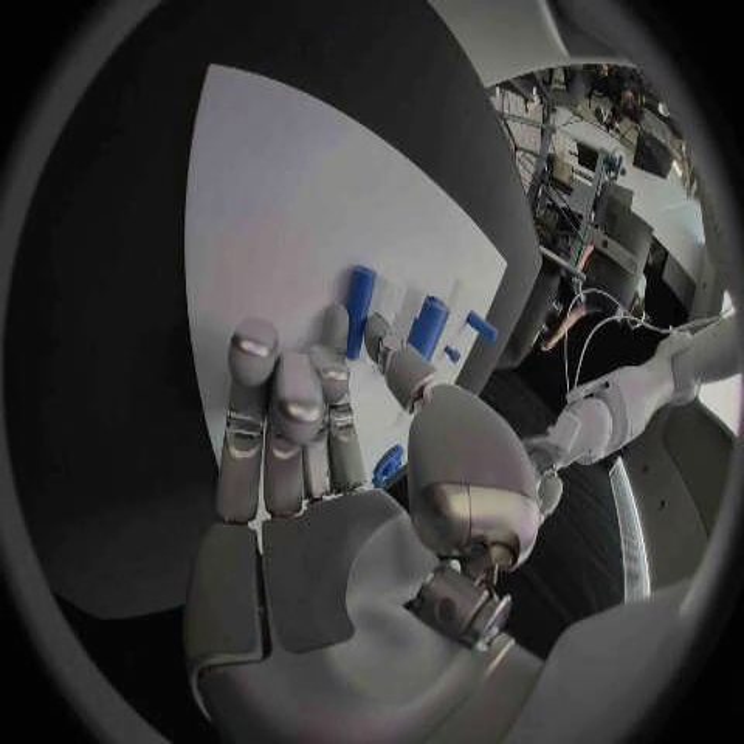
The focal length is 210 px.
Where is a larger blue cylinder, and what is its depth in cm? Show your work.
Location: (427, 326)
Opposite edges: (415, 322), (440, 333)
Size in the image = sqrt((440 - 415)**2 + (333 - 322)**2) = 27 px
Actual size ~ 2.1 cm
Distance from the camera = focal length * actual size / size in the image = 210 * 2.1 / 27 = 16.3 cm
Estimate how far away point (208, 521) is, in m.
0.150
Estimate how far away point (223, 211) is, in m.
0.063
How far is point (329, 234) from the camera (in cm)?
9.8
